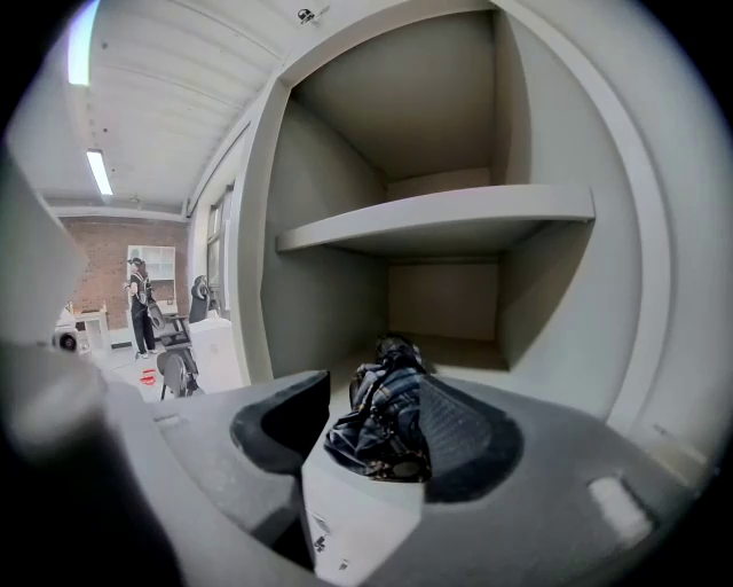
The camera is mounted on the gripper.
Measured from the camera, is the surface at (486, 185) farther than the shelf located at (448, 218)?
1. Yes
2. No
1

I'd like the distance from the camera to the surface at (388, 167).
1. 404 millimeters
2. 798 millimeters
1

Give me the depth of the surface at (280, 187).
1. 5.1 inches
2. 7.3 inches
2

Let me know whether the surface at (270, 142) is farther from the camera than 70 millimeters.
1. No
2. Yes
2

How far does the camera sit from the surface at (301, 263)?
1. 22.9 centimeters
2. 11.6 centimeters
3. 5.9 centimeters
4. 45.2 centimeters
1

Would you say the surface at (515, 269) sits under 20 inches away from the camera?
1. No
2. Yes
2

